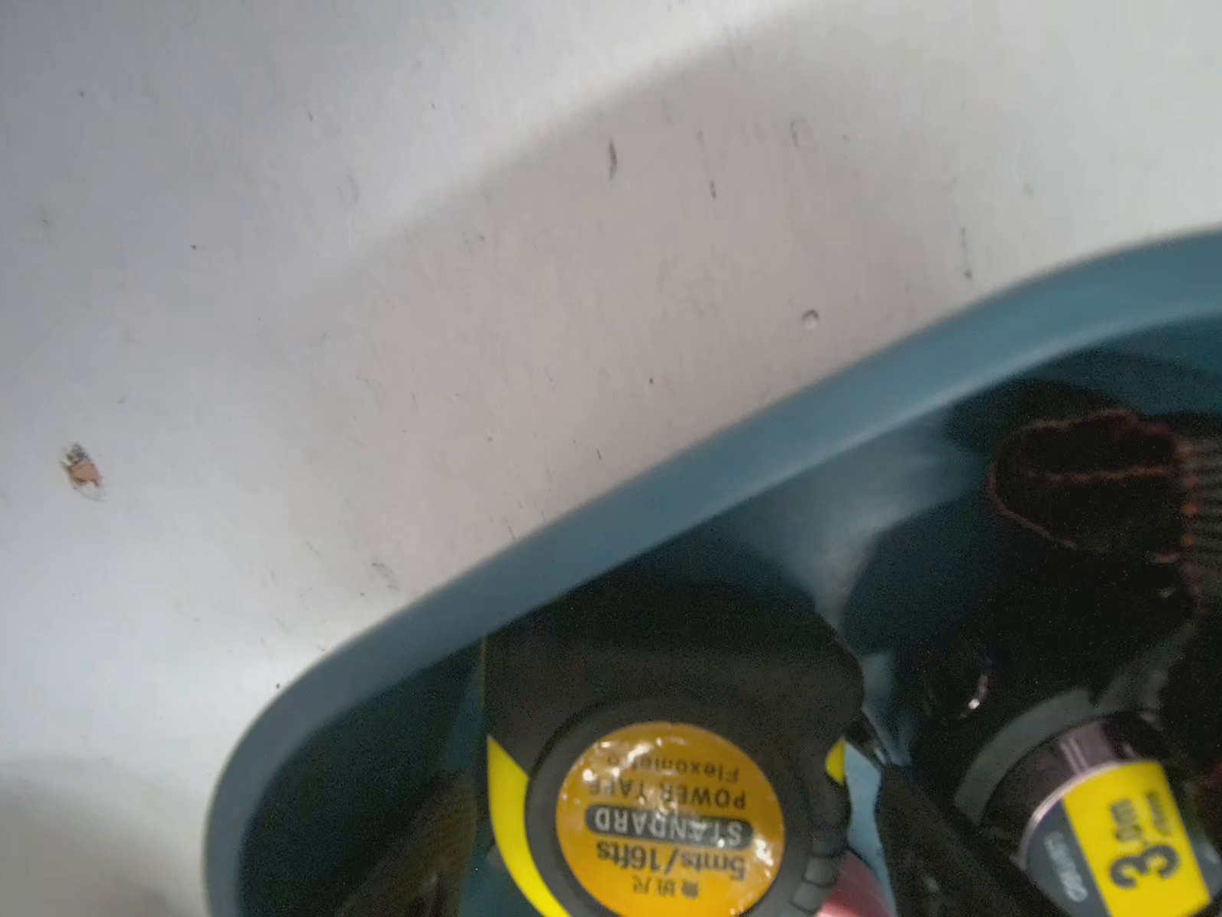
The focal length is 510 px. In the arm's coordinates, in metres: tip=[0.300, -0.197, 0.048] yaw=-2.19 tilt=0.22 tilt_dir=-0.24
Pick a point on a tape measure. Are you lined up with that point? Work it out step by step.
Tape measure: pixel (669, 811)
Where the gripper would land: (638, 772)
Gap right in the picture ≈ 0.006 m
Gap up in the picture ≈ 0.005 m (measured in the arm's xy plane; from this camera angle, the point appears below the landing spot)
Picture right, in the arm's axes = (cos(yaw), sin(yaw)) = (cos(-2.19), sin(-2.19)) = (-0.580, -0.814)
Picture up, in the arm's axes = (-sin(yaw), cos(yaw)) = (0.814, -0.580)
Move = gap right × picture right + gap up × picture up = 0.006 × (-0.580, -0.814) + 0.005 × (0.814, -0.580) = (0.001, -0.008) m
New position = tip + move = (0.300, -0.197) + (0.001, -0.008) = (0.301, -0.205) m
Length of the move = √(0.001² + (-0.008)²) = 0.008 m
Lined up (within 0.02 m)? 0.008 < 0.02, so yes
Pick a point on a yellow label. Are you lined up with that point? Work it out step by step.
Yellow label: pixel (1133, 841)
Where the gripper would land: (638, 772)
Gap right in the picture ≈ 0.083 m
Gap up in the picture ≈ -0.003 m
Picture right, in the arm's axes = (cos(yaw), sin(yaw)) = (cos(-2.19), sin(-2.19)) = (-0.580, -0.814)
Picture up, in the arm's axes = (-sin(yaw), cos(yaw)) = (0.814, -0.580)
Move = gap right × picture right + gap up × picture up = 0.083 × (-0.580, -0.814) + (-0.003) × (0.814, -0.580) = (-0.051, -0.066) m
New position = tip + move = (0.300, -0.197) + (-0.051, -0.066) = (0.249, -0.263) m
Length of the move = √((-0.051)² + (-0.066)²) = 0.083 m
Lined up (within 0.02 m)? 0.083 ≥ 0.02, so no
